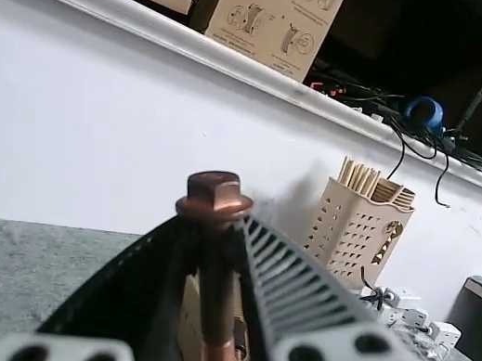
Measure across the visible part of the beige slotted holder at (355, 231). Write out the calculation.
Actual size ≈ 12.1 cm
Opposite edges: (314, 220), (391, 252)
Apparent size = √((391 - 314)² + (252 - 220)²) = 83 px
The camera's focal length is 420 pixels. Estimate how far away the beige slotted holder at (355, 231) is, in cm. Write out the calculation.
Depth = focal length · actual size / apparent size = 420 · 12.1 / 83 = 61.2 cm
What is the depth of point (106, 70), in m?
0.45
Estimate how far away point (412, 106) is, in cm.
83.4
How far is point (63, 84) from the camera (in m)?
0.43
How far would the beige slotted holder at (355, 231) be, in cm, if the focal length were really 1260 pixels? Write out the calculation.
Depth = focal length · actual size / apparent size = 1260 · 12.1 / 83 = 183.7 cm
